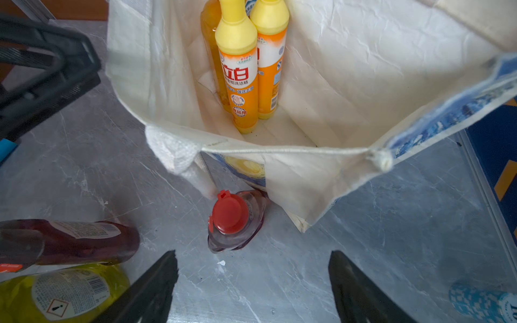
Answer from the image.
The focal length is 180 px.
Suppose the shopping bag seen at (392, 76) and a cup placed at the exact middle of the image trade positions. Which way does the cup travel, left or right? right
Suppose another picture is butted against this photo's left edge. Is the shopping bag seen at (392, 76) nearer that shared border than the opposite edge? no
